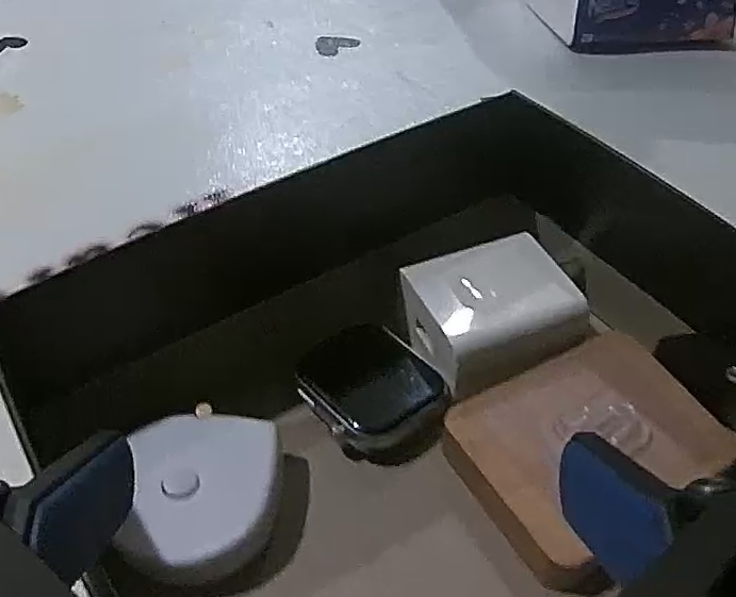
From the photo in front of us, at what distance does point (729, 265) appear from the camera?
0.725 ft

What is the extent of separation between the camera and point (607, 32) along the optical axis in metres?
0.431

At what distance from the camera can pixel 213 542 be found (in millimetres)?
203

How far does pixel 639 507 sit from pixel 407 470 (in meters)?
0.130

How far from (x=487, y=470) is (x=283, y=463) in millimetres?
63

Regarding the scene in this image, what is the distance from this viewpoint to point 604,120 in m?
0.387

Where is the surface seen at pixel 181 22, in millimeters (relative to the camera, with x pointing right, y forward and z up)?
(-120, 480, 177)

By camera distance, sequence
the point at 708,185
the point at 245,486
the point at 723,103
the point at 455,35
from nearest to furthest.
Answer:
the point at 245,486
the point at 708,185
the point at 723,103
the point at 455,35

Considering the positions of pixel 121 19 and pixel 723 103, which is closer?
pixel 723 103

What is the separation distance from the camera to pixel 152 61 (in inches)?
17.42

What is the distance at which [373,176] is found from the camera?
255mm

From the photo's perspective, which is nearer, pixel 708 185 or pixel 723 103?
pixel 708 185

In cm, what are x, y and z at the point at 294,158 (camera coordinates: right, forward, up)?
(-3.4, 36.4, 6.5)

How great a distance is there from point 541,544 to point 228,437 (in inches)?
3.69

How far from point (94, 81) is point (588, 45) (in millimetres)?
293

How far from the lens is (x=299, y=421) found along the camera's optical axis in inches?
9.89

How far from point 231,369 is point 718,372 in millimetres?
152

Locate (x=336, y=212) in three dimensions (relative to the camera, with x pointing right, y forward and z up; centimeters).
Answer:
(-1.0, 25.5, 2.8)

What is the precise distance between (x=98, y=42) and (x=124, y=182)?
167mm

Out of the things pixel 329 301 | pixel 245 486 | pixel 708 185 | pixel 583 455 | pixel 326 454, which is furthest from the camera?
pixel 708 185

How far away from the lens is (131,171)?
0.359m

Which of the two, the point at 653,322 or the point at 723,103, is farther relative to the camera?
the point at 723,103

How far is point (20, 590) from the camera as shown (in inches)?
2.89
